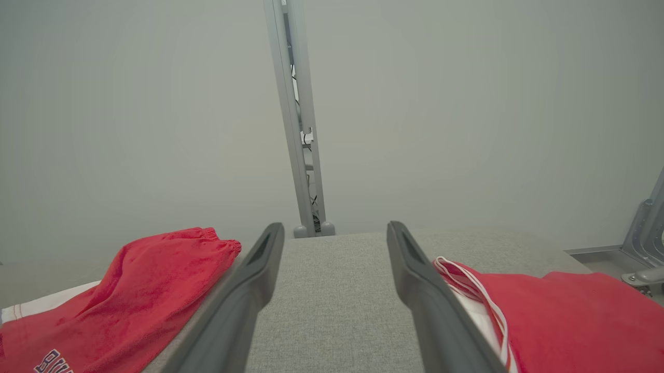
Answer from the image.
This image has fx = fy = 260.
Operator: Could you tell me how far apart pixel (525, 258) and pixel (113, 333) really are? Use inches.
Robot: 17.7
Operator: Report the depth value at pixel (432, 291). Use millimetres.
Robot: 71
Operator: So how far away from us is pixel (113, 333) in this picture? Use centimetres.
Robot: 21.4
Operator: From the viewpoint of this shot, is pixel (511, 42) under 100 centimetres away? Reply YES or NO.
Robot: YES
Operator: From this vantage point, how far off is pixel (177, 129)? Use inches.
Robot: 23.3
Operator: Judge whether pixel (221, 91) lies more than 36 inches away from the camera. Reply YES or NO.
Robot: NO
